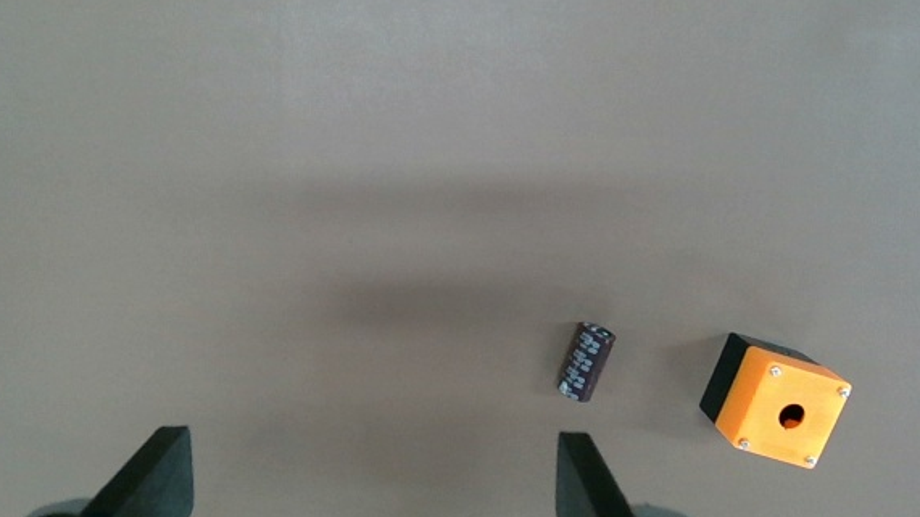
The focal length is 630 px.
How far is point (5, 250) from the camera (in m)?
0.520
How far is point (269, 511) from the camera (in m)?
0.569
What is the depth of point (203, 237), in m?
0.518
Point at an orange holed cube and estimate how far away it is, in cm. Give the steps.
Pixel: (782, 405)
Edge pixels: (754, 453), (791, 357)
Size in the image = √((791 − 754)² + (453 − 357)²) = 103 px
True size ≈ 8.2 cm
Depth = focal length × true size ÷ size in the image = 630 × 8.2 ÷ 103 = 50.2 cm
